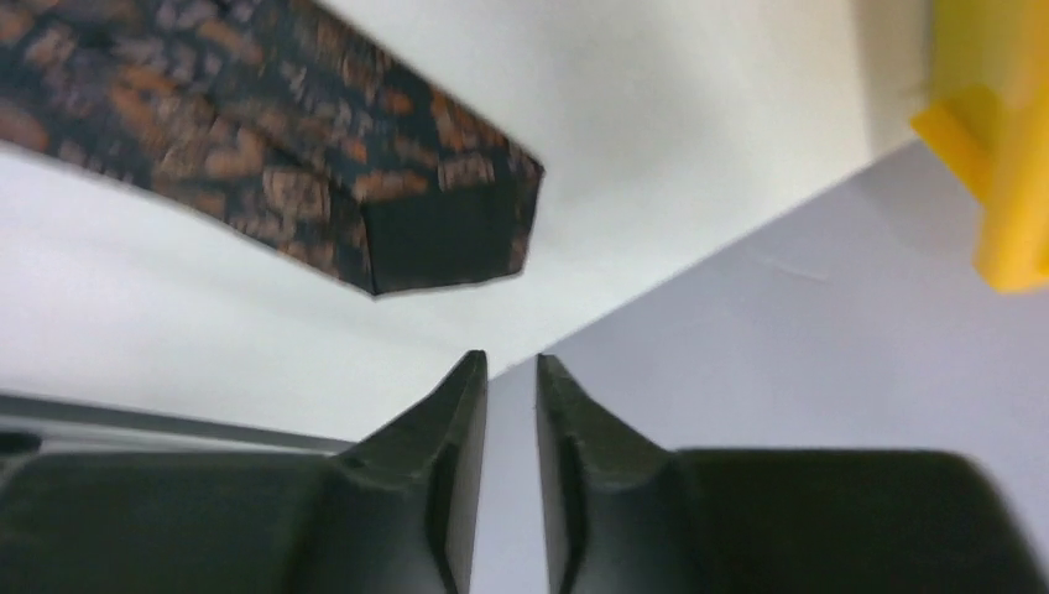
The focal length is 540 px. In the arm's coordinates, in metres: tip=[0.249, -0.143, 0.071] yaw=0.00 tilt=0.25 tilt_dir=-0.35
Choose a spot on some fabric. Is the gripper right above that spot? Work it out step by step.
Fabric: pixel (228, 102)
Going straight down, the gripper lands at: (475, 230)
Gap right in the image ≈ -0.054 m
Gap up in the image ≈ 0.058 m
Image right, in the arm's axes = (cos(yaw), sin(yaw)) = (cos(0.00), sin(0.00)) = (1.000, 0.000)
Image up, in the arm's axes = (-sin(yaw), cos(yaw)) = (0.000, 1.000)
Move = gap right × image right + gap up × image up = -0.054 × (1.000, 0.000) + 0.058 × (0.000, 1.000) = (-0.054, 0.058) m
New position = tip + move = (0.249, -0.143) + (-0.054, 0.058) = (0.195, -0.085) m
Distance to move = √((-0.054)² + 0.058²) = 0.079 m
Lined up (within 0.02 m)? 0.079 ≥ 0.02, so no
